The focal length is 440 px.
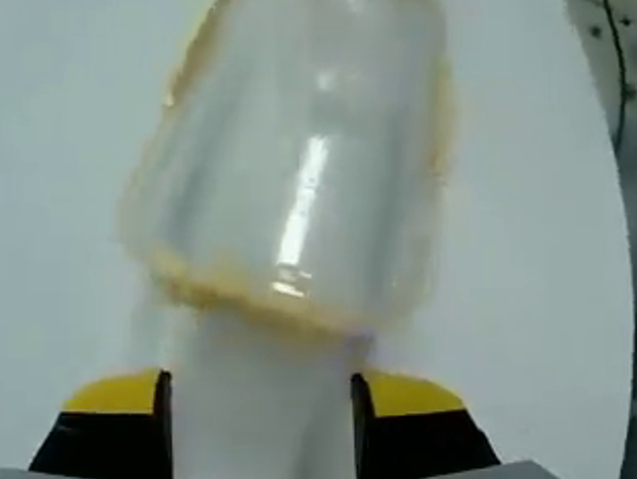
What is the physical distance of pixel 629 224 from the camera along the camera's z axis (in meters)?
0.260

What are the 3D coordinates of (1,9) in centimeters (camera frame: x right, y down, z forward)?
(-25.9, -18.3, 24.8)

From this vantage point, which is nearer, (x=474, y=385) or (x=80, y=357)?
(x=80, y=357)

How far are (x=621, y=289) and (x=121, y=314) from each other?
11.64 inches

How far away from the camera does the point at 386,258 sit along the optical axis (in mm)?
216

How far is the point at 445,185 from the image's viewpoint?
24.1 centimetres

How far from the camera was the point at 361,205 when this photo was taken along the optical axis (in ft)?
0.727

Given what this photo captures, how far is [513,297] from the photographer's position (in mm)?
223

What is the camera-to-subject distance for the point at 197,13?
26.4cm

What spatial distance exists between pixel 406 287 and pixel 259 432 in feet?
0.327

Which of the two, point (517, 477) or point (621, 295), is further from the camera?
point (621, 295)

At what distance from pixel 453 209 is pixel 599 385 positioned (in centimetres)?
14.5

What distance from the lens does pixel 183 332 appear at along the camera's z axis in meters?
0.195

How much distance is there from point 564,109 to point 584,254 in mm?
112

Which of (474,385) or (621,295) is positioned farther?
(621,295)

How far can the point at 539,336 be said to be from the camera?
0.712ft

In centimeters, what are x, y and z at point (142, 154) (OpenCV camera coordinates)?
(-9.7, -4.5, 22.2)
